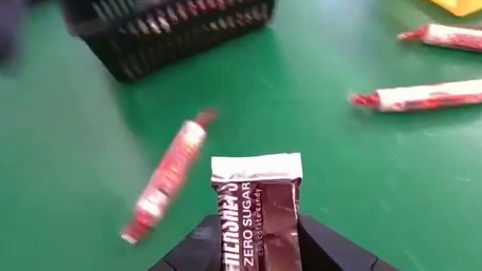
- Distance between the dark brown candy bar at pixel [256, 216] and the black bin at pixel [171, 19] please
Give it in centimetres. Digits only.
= 17.6
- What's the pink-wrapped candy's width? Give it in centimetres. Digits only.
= 1.8
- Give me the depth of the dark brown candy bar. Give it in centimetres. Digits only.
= 10.4
